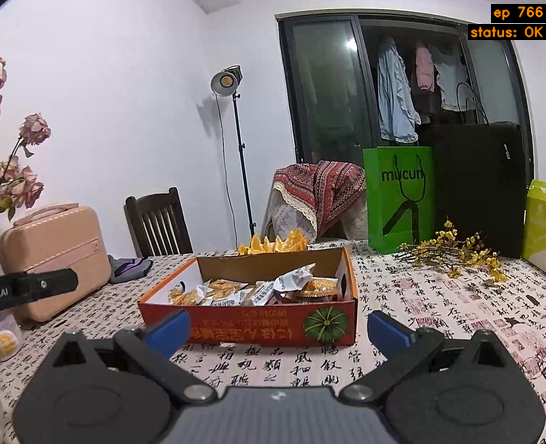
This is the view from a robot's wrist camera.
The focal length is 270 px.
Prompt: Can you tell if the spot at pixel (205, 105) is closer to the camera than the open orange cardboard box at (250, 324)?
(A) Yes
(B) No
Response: B

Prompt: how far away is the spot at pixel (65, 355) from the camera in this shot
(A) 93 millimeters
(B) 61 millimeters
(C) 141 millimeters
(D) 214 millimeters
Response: B

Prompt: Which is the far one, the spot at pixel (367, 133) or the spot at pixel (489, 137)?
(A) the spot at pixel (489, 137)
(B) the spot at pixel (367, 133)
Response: B

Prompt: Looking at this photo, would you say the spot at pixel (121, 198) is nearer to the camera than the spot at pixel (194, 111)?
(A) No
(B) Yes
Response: B

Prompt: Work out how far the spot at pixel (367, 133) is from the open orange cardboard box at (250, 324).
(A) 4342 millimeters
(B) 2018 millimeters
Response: B

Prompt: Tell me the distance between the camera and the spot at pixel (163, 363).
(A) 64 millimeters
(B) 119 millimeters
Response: A

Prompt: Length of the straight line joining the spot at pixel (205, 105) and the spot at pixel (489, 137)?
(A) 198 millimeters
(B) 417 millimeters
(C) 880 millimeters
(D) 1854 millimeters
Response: D

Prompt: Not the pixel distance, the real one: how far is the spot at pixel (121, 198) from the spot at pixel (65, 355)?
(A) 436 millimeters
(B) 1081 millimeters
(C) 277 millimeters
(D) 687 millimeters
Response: B

